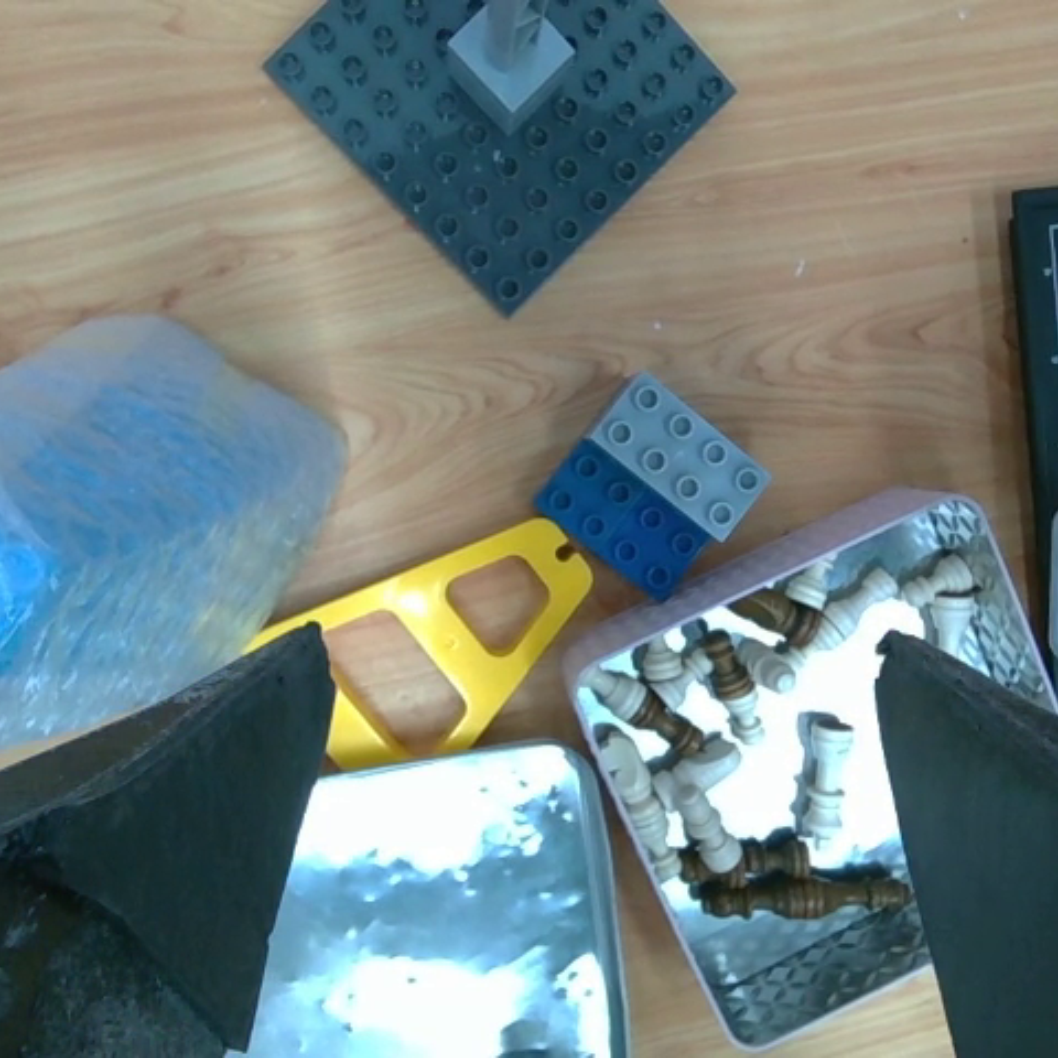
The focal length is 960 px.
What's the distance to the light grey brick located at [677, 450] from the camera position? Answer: 0.352 m
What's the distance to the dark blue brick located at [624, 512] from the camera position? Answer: 0.370 m
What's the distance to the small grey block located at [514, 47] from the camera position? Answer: 0.324 m
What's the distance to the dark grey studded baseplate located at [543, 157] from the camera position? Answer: 0.366 m
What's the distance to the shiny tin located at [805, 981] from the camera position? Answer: 0.397 m
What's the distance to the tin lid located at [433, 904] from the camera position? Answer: 0.382 m
